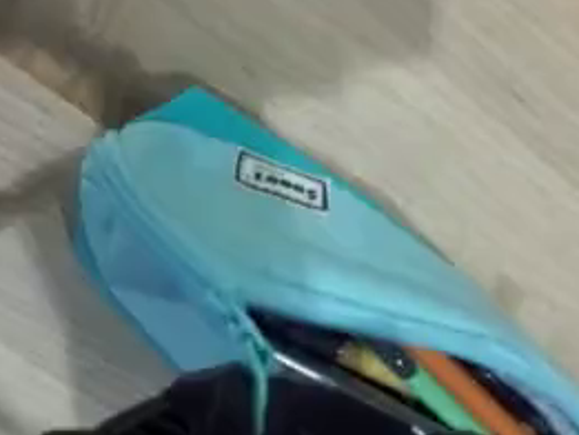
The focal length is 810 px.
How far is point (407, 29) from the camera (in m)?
0.30
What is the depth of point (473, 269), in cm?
33.4
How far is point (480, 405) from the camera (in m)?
0.30
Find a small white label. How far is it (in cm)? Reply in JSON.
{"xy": [265, 176], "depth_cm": 26.6}
